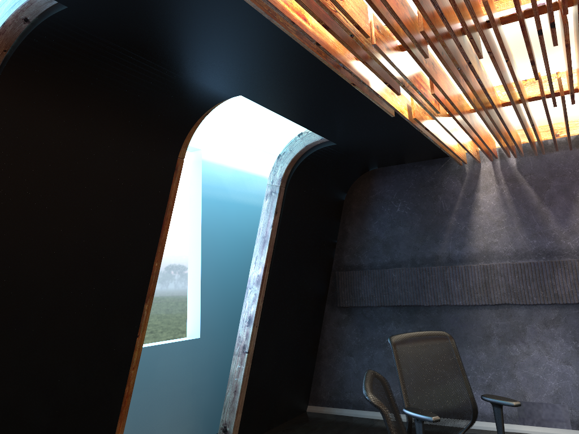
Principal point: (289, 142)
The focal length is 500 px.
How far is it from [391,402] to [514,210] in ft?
14.0

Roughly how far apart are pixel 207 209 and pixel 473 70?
152 inches

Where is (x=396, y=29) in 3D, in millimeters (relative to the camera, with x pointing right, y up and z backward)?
(592, 631, -2752)

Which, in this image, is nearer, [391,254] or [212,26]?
[212,26]

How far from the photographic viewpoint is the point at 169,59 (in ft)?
10.6

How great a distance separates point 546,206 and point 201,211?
400 centimetres

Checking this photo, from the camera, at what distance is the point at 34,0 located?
8.56 feet

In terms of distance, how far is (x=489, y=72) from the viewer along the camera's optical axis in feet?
16.3

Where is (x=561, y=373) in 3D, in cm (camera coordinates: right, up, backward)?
(283, -240, -516)

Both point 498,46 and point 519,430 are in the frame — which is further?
point 519,430

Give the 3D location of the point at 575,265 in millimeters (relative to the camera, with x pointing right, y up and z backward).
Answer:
(3052, -1310, -5295)

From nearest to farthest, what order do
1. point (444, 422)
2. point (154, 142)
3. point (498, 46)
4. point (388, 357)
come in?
point (444, 422) → point (154, 142) → point (498, 46) → point (388, 357)

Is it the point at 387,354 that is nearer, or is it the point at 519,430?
the point at 519,430

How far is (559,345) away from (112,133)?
195 inches

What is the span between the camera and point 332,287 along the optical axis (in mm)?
6652

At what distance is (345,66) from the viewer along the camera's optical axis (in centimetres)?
318

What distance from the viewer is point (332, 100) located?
4060 mm

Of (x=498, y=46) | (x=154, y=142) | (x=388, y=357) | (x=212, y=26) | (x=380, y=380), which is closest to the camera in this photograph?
(x=380, y=380)

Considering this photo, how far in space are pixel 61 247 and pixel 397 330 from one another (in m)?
4.32

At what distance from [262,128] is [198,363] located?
288 centimetres

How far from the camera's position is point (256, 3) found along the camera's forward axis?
2.43 m

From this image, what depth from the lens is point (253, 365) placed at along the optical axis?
17.3 ft

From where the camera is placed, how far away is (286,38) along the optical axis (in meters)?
3.01
